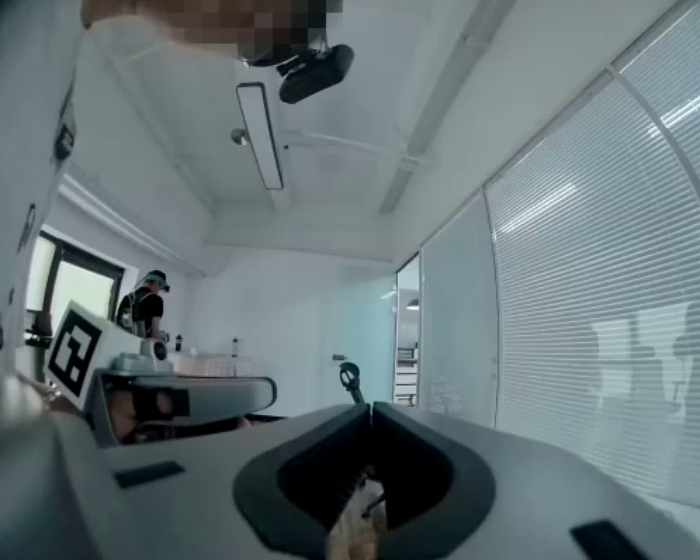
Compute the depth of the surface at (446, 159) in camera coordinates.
Close to 186.7 cm.
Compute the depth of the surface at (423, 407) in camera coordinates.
Close to 180.6 cm.
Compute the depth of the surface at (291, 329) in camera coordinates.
Close to 300.1 cm.
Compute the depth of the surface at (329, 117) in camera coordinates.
Close to 206.4 cm.
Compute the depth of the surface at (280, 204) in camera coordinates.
Close to 331.5 cm.
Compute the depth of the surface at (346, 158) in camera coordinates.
Close to 265.7 cm.
